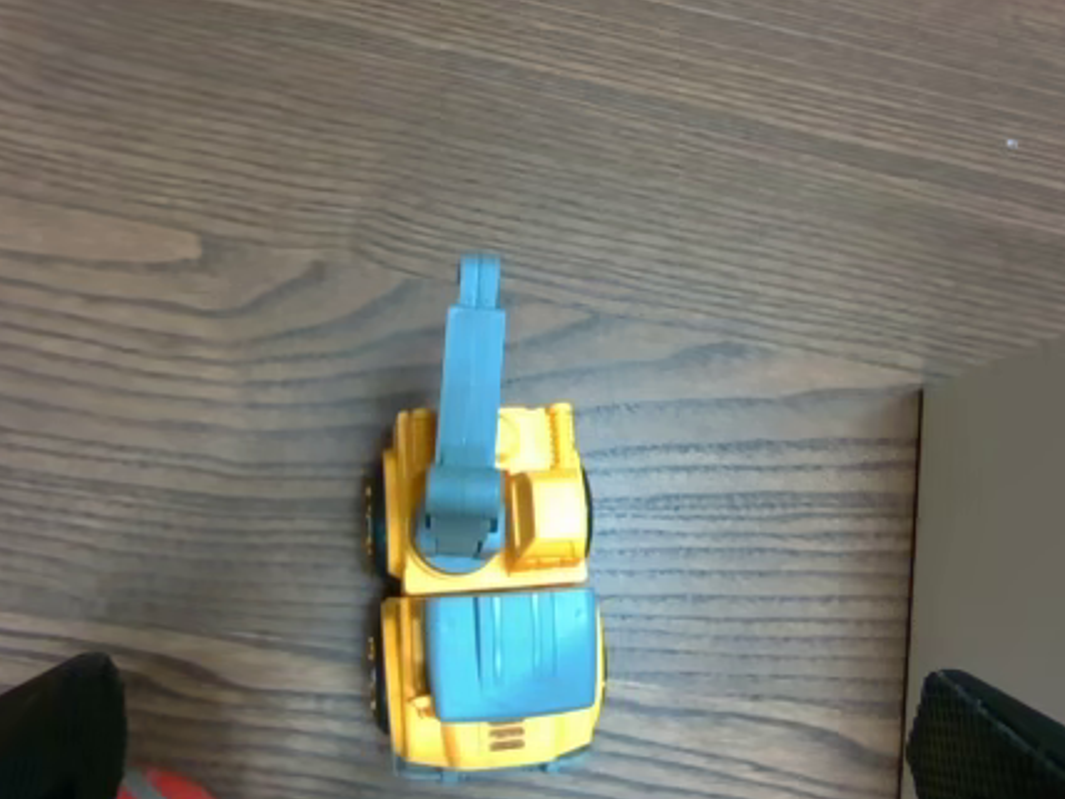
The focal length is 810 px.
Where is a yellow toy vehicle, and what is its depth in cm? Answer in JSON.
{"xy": [479, 499], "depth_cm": 17.7}
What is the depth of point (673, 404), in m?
0.28
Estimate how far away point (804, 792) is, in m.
0.26
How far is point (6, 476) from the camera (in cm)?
23.5
